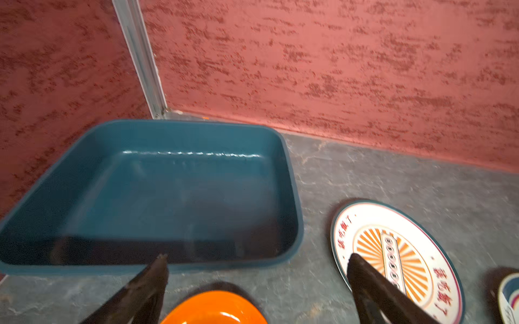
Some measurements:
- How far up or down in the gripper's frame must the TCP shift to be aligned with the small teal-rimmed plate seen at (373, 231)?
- Down by 0.154 meters.
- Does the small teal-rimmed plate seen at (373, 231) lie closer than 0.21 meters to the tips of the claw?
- Nope.
